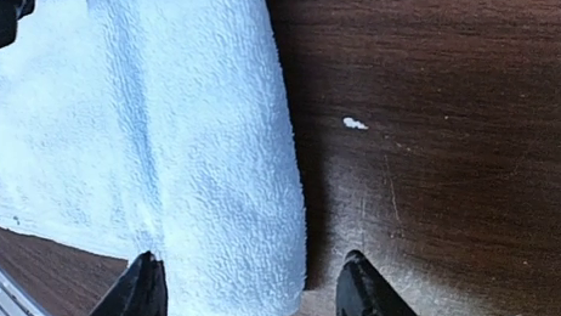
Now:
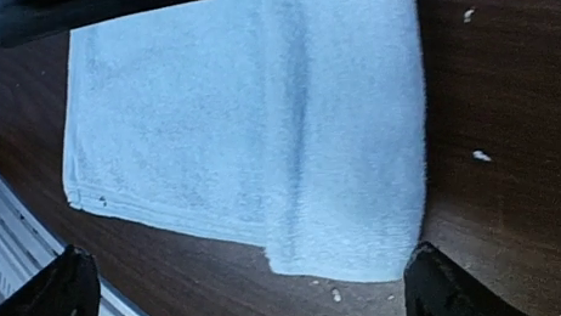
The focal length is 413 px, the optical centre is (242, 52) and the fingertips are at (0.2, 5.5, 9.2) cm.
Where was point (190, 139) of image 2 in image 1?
[65, 151]
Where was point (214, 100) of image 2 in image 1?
[83, 106]
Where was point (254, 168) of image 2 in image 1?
[121, 180]
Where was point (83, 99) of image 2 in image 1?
out of view
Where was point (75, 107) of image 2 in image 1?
out of view
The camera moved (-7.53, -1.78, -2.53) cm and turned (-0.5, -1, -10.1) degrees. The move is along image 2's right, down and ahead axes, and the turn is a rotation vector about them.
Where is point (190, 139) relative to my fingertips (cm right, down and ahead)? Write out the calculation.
Match in image 1: (65, 151)
Lens distortion: too large to triangulate
Depth ≈ 24.2 cm
Right of the camera ≈ -3.2 cm
Down from the camera ≈ 5.2 cm
Offset = (right, down, depth) - fingertips = (-3.2, 5.2, 24.2) - (0.2, 5.5, 9.2) = (-3.4, -0.3, 15.0) cm
Is that point where the fingertips would close? no
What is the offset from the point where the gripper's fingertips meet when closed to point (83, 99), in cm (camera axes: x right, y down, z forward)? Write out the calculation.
Match in image 1: out of view, so can't triangulate
Depth ≈ 30.8 cm
Right of the camera ≈ -12.6 cm
Down from the camera ≈ 3.7 cm
Offset = (right, down, depth) - fingertips = (-12.6, 3.7, 30.8) - (0.2, 5.5, 9.2) = (-12.8, -1.8, 21.6) cm
Is that point where the fingertips would close? no
